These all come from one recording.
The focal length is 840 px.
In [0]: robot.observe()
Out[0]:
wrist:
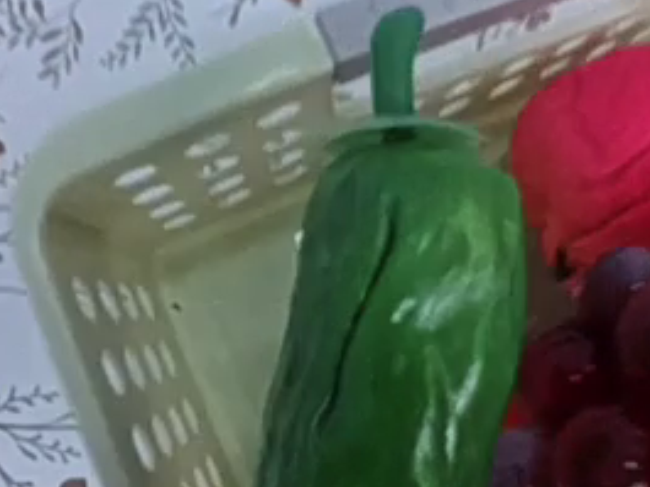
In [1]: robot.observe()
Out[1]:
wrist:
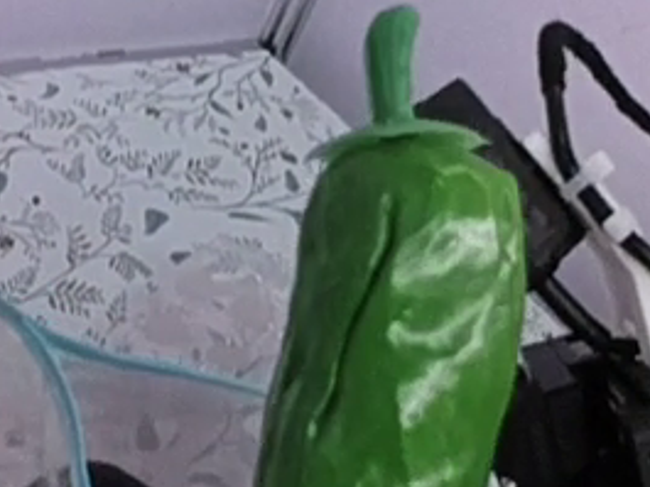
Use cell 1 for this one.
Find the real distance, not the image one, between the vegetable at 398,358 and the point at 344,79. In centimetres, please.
The distance from the vegetable at 398,358 to the point at 344,79 is 83.5 centimeters.
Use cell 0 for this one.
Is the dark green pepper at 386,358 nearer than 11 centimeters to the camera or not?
Yes
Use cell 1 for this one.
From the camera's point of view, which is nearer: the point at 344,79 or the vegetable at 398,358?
Of the two, the point at 344,79 and the vegetable at 398,358, the one nearest the camera is the vegetable at 398,358.
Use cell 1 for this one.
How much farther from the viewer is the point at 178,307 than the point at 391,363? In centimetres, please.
Along the viewing axis, the point at 178,307 lies beyond the point at 391,363 by 46.7 centimeters.
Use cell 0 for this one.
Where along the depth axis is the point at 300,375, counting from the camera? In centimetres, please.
The point at 300,375 lies at roughly 8.8 centimeters from the camera.
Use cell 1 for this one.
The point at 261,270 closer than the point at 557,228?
No
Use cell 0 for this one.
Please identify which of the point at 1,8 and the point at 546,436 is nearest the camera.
Between the point at 1,8 and the point at 546,436, the one more in the foreground is the point at 546,436.
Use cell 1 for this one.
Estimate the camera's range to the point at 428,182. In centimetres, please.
The camera is separated from the point at 428,182 by 8.4 centimeters.
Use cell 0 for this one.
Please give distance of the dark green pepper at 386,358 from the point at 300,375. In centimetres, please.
A straight line from the dark green pepper at 386,358 to the point at 300,375 would be 1.0 centimeters long.
